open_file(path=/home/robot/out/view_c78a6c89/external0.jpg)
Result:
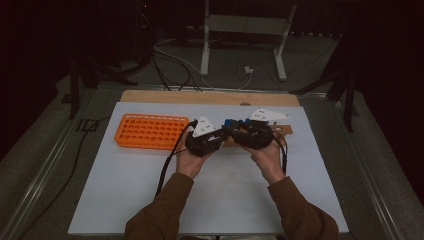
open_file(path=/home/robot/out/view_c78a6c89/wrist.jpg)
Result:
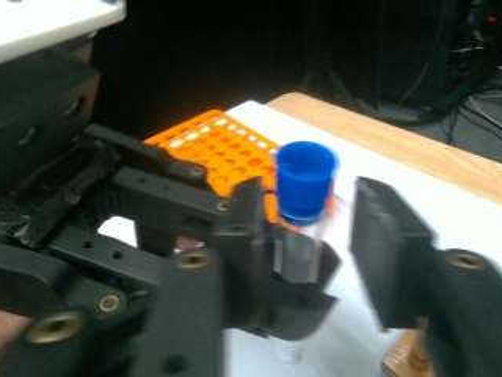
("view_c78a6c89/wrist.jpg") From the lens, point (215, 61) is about 128 cm away.
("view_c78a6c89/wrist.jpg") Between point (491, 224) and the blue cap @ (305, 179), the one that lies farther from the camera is point (491, 224).
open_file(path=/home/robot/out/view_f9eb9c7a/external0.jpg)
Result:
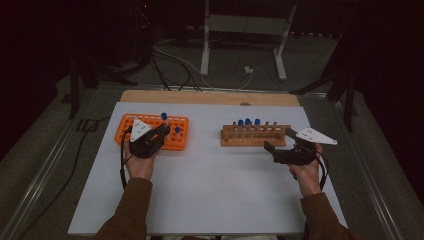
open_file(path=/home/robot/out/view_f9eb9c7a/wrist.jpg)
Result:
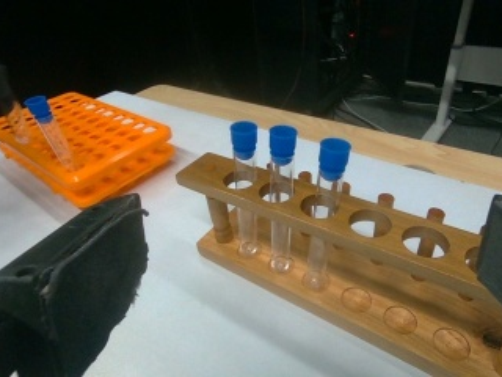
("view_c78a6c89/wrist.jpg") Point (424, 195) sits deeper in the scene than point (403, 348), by 13 cm.
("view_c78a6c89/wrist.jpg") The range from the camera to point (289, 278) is 9 cm.
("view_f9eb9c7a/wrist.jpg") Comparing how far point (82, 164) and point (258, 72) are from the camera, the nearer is point (82, 164).
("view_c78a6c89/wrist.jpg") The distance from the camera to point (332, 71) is 153 cm.
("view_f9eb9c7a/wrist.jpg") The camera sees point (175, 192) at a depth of 38 cm.
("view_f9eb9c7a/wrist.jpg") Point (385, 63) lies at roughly 170 cm from the camera.
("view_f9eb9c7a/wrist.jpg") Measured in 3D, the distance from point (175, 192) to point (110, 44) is 118 cm.
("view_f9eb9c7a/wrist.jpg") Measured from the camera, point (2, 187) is 43 cm away.
